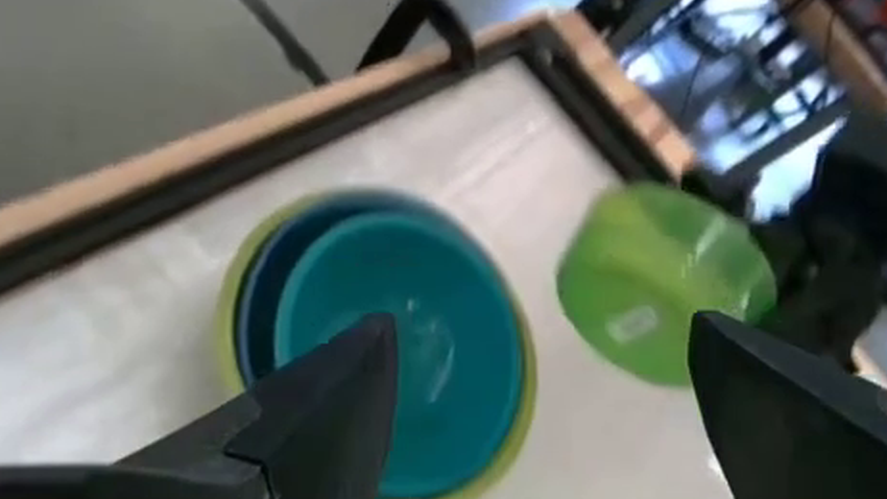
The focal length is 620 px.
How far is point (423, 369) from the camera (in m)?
0.378
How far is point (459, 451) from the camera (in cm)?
33.2
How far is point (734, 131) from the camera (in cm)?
265.5
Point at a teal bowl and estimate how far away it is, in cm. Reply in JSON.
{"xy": [394, 265], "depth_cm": 38.0}
